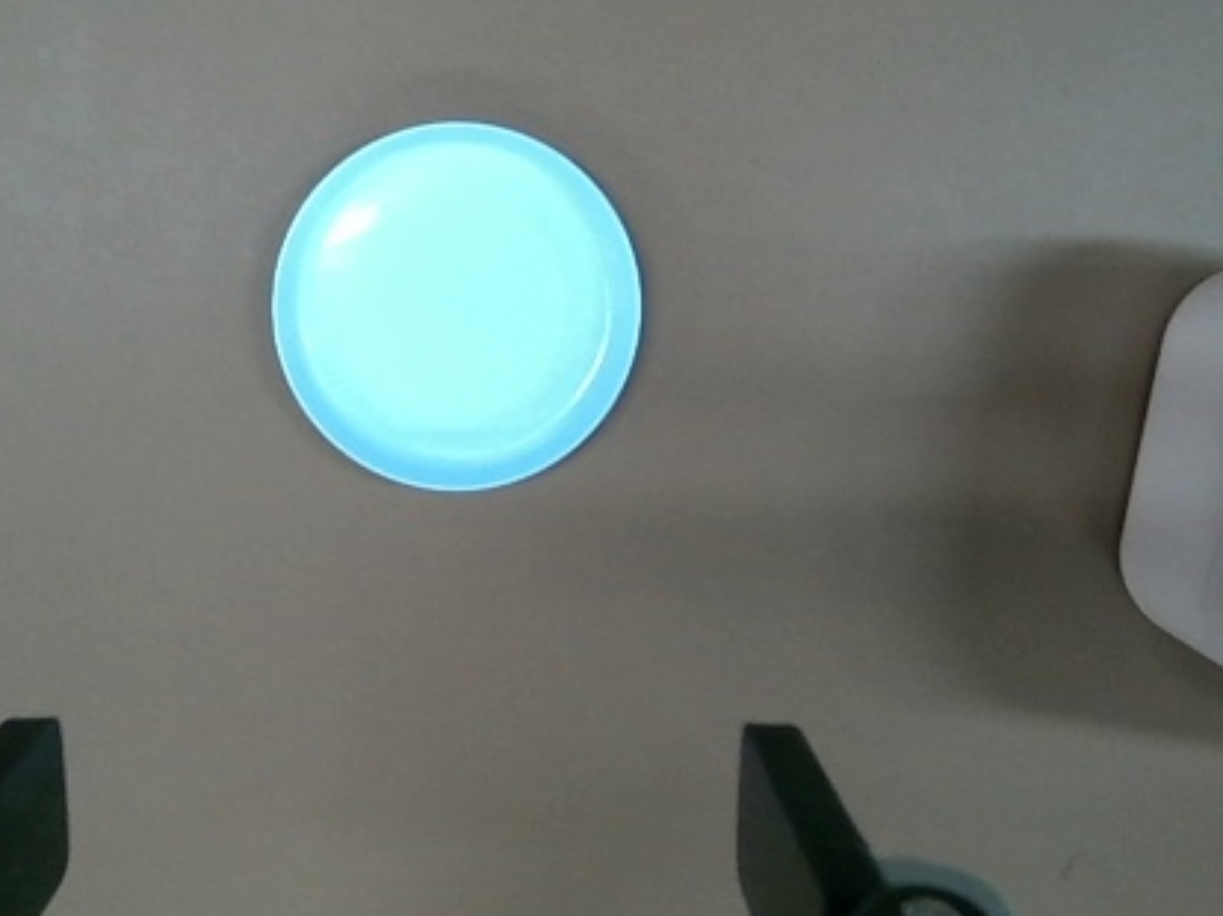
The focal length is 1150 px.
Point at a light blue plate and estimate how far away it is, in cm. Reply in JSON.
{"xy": [453, 282], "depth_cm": 59.0}
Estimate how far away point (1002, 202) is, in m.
0.59
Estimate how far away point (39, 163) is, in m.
0.59
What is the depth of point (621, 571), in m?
0.61
